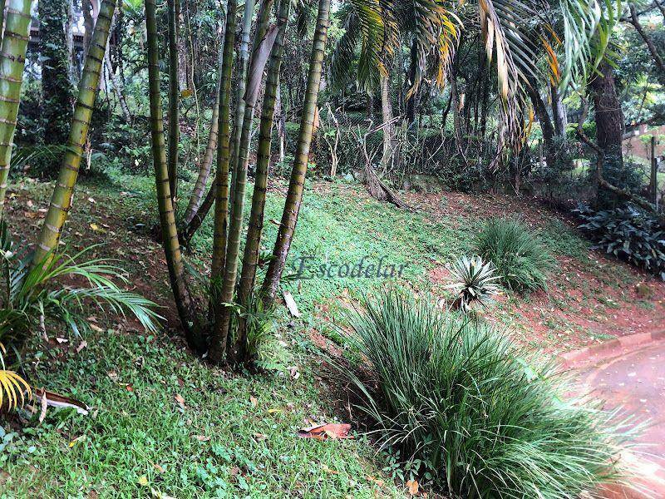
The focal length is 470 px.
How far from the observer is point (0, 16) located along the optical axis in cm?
200

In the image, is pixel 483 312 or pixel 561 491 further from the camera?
pixel 483 312

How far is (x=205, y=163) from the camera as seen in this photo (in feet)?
17.2

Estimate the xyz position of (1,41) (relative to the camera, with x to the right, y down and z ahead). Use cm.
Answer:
(-148, -93, 209)

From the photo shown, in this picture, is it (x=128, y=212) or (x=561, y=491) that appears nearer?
(x=561, y=491)

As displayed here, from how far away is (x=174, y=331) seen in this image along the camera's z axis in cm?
379

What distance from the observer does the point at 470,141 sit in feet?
40.7

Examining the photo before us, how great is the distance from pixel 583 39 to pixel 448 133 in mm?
9937

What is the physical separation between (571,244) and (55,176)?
34.4 feet

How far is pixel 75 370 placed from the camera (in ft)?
9.41

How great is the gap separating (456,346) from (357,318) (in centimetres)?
101

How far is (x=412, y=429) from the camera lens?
3.42 m

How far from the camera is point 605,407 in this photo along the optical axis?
5.51m

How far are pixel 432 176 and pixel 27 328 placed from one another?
10.9 meters

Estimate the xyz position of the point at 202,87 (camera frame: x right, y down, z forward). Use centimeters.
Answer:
(-285, -354, 1020)

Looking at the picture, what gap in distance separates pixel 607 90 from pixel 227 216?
479 inches

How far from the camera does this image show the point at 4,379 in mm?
1944

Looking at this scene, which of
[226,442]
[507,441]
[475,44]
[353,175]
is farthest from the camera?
[475,44]

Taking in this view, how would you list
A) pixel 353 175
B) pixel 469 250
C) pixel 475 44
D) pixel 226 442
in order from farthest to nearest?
pixel 475 44
pixel 353 175
pixel 469 250
pixel 226 442

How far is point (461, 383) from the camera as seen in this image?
3650 millimetres

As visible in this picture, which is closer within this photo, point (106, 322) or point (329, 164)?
point (106, 322)

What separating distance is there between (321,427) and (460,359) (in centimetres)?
124

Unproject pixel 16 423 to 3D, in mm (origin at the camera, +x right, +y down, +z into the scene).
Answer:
(-1575, 867, 2318)
